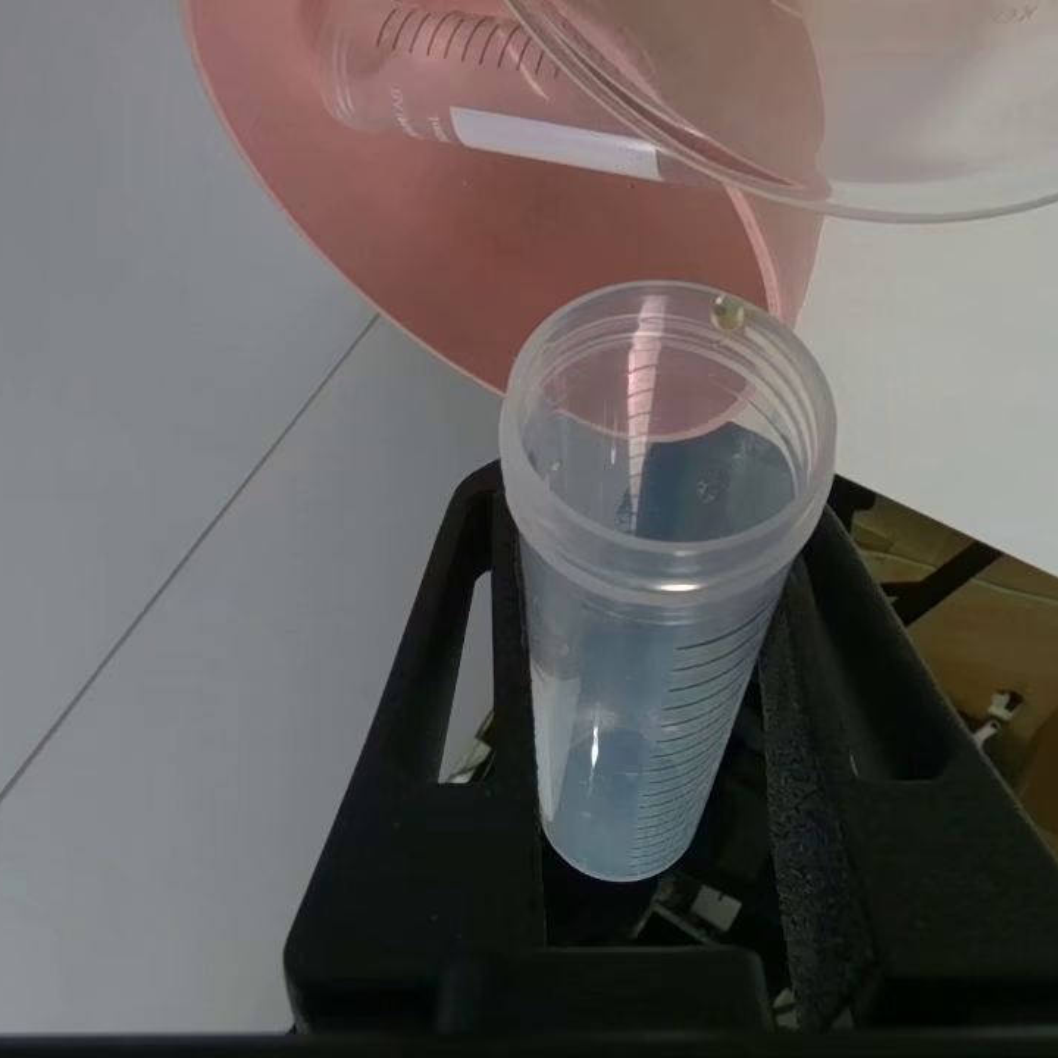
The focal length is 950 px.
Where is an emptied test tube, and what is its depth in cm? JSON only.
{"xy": [657, 587], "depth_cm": 9.7}
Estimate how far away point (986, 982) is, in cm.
6.3
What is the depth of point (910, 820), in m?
0.074
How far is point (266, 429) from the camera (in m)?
0.399
